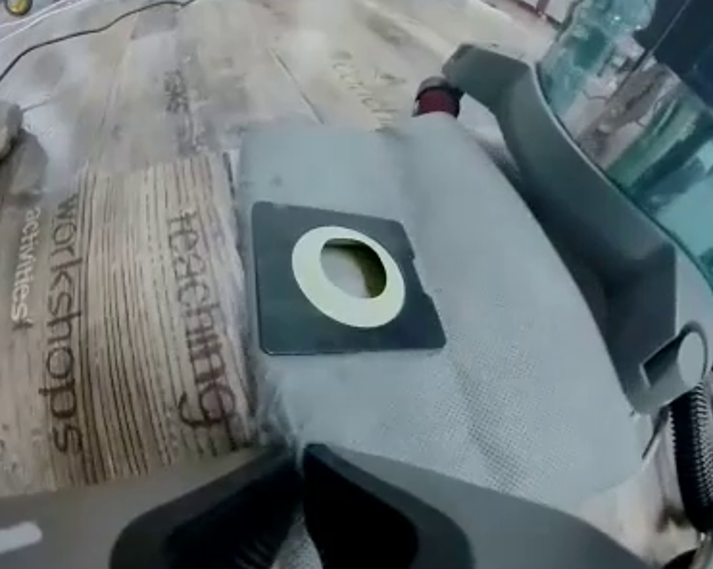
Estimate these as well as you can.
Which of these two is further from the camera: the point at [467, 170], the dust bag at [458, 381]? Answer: point at [467, 170]
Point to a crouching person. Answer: no crouching person in this image
